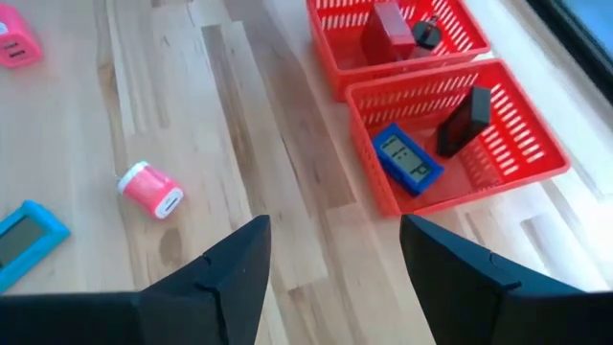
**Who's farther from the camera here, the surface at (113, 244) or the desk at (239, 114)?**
desk at (239, 114)

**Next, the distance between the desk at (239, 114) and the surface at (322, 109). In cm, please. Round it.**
8

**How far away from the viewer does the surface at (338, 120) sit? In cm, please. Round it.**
30

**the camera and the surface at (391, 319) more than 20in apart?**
Nope

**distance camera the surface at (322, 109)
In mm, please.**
302

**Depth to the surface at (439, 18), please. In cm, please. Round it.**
32

